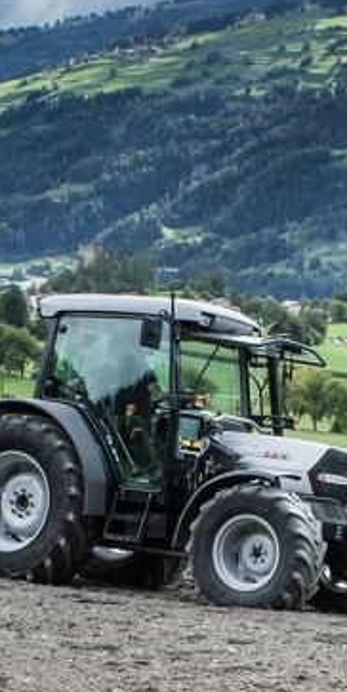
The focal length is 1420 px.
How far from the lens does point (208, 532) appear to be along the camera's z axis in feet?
40.7

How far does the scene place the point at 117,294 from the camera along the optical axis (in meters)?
13.9

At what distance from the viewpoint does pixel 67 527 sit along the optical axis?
42.4 feet

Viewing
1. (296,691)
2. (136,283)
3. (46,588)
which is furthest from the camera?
(136,283)

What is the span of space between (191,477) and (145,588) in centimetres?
185

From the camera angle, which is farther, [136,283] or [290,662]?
[136,283]

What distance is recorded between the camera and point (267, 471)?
12805mm

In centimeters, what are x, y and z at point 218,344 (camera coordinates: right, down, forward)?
(41, -1, 1322)

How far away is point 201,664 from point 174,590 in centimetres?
476

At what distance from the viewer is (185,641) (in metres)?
10.4

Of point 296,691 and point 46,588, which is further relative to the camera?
point 46,588

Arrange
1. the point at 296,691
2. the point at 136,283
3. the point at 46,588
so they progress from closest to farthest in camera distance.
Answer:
1. the point at 296,691
2. the point at 46,588
3. the point at 136,283

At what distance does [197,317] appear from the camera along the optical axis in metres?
12.9

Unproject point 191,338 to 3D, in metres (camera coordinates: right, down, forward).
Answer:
(0.16, -0.06, 13.06)

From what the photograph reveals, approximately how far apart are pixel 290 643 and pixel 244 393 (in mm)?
3564

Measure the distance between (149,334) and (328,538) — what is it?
2473 millimetres

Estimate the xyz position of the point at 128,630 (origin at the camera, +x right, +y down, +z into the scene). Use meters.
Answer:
(-0.35, 2.18, 10.82)

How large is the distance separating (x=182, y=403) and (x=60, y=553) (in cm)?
178

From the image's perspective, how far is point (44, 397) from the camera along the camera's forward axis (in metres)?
13.8

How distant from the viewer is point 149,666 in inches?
365

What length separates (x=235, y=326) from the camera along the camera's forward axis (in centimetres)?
1344

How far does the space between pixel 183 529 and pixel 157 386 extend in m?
1.34
